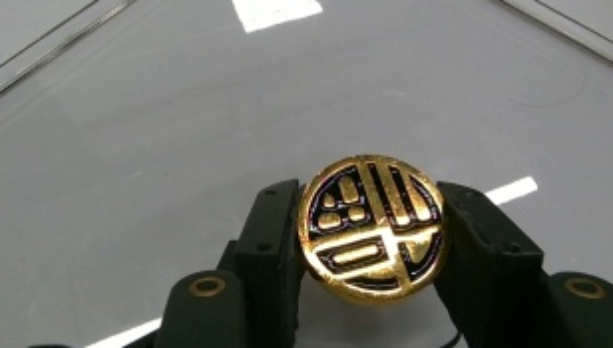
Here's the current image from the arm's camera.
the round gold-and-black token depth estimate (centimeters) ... 8
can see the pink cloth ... No
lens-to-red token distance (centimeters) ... Can't see any red token
